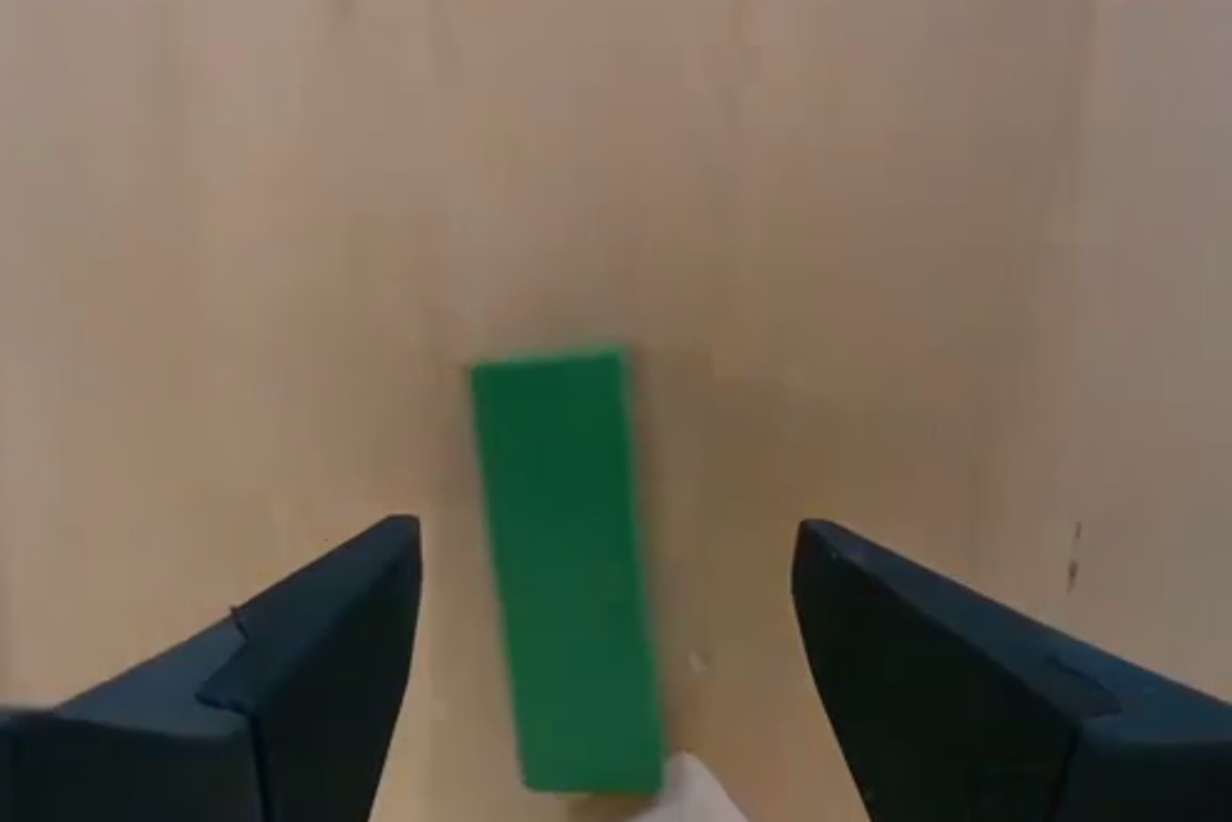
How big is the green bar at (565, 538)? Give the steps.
True span ≈ 7.6 cm
Opposite edges: (547, 356), (590, 791)
Span in the image = sqrt((590 - 547)^2 + (791 - 356)^2) = 437 px
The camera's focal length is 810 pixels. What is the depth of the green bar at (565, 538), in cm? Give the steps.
Depth = focal length * true span / span in the image = 810 * 7.6 / 437 = 14.1 cm
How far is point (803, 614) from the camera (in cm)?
10.1
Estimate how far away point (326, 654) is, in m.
0.07
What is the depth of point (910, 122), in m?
0.12
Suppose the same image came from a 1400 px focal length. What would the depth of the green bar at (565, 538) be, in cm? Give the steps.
Depth = focal length * true span / span in the image = 1400 * 7.6 / 437 = 24.3 cm
